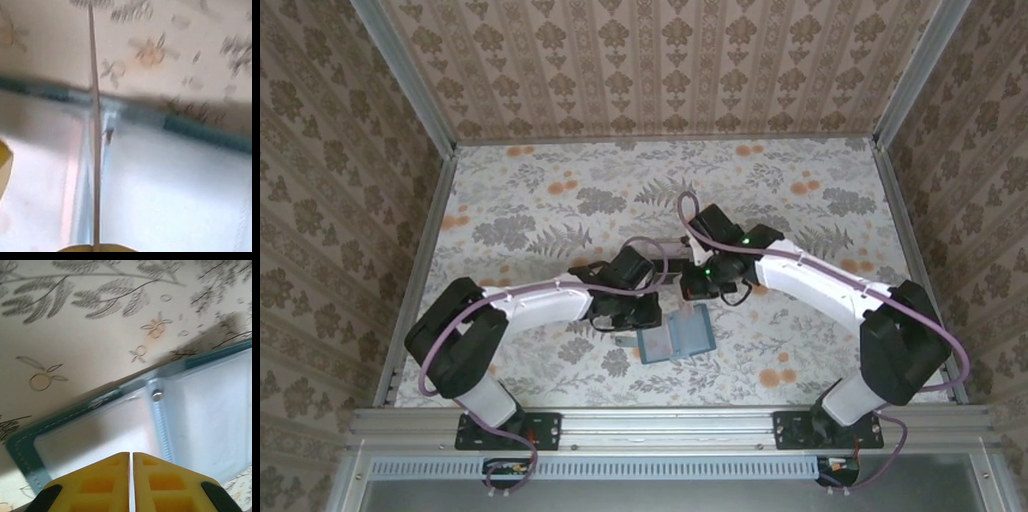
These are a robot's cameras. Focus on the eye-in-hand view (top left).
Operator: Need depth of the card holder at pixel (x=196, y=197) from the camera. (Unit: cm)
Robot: The camera is 18.4 centimetres from the card holder at pixel (x=196, y=197).
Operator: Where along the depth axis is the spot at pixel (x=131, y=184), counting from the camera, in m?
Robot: The depth is 0.190 metres.
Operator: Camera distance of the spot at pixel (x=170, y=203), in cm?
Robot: It's 18.8 centimetres away.
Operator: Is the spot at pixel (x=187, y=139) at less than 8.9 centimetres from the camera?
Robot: No.
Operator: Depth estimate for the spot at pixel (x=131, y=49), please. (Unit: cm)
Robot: It's 18.5 centimetres away.
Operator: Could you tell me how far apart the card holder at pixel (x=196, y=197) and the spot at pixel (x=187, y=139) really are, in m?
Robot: That's roughly 0.023 metres.
